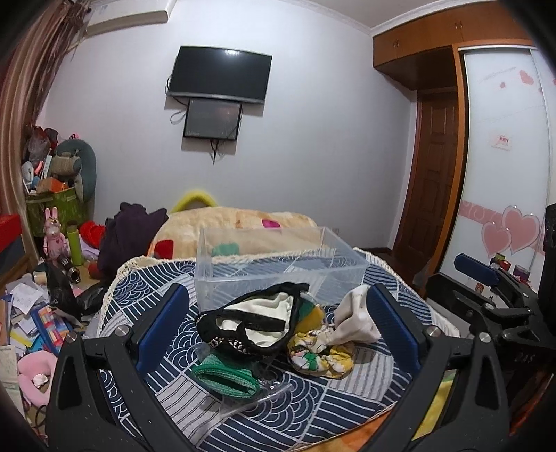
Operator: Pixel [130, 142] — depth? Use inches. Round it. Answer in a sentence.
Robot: The range from the camera to pixel [130, 142] is 49in.
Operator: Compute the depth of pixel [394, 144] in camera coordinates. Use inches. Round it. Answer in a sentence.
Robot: From the lens, pixel [394, 144] is about 78in away.
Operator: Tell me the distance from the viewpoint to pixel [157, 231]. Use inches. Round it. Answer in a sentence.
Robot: Pixel [157, 231] has a depth from the camera of 29in.
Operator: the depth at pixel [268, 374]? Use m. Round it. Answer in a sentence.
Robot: Along the camera's viewing axis, pixel [268, 374] is 0.20m out.
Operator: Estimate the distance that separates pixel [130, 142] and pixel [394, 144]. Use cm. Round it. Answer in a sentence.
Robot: The 3D distance between pixel [130, 142] and pixel [394, 144] comes to 251cm.
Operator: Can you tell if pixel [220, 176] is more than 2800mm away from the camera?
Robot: No
